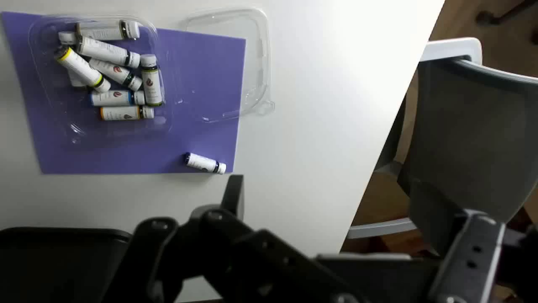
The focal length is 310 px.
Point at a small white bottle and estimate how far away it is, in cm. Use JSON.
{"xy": [148, 59], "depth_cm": 45.5}
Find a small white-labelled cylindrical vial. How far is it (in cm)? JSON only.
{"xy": [206, 164], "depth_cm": 56.9}
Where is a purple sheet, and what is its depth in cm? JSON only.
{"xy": [107, 147], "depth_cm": 53.0}
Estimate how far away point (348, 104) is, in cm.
60.8
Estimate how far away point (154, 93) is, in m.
0.48
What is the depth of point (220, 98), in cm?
53.4
